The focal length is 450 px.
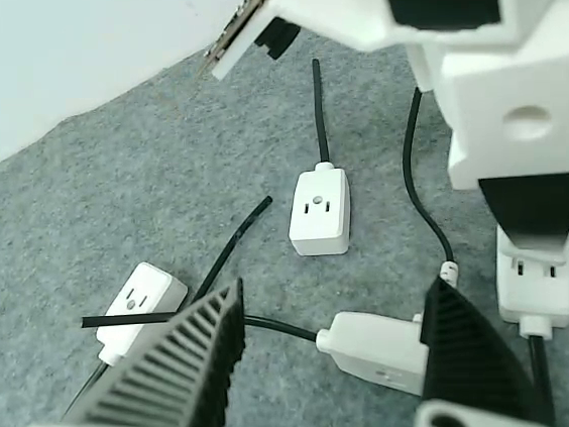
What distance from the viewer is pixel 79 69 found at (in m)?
0.422

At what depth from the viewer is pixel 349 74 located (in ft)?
1.124

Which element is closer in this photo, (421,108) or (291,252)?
(291,252)

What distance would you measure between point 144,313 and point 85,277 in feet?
0.300

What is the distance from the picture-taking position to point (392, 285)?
9.03 inches

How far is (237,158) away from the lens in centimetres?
32.9

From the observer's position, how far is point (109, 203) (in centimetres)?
34.9

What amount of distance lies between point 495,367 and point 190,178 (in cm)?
27.7

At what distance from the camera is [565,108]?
9.6 centimetres

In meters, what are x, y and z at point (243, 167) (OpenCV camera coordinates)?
(-0.029, -0.033, 0.322)

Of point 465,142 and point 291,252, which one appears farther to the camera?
point 291,252

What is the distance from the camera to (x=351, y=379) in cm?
20.9

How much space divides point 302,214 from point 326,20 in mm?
139

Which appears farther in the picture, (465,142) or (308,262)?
(308,262)

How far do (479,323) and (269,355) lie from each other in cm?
14.7

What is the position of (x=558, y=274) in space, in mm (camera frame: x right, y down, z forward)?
(113, 25, 187)

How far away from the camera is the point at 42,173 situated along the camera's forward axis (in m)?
0.408

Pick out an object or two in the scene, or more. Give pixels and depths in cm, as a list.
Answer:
- outlet block (372, 347): 18.5 cm
- face-up outlet (321, 212): 24.7 cm
- side outlet (138, 300): 25.3 cm
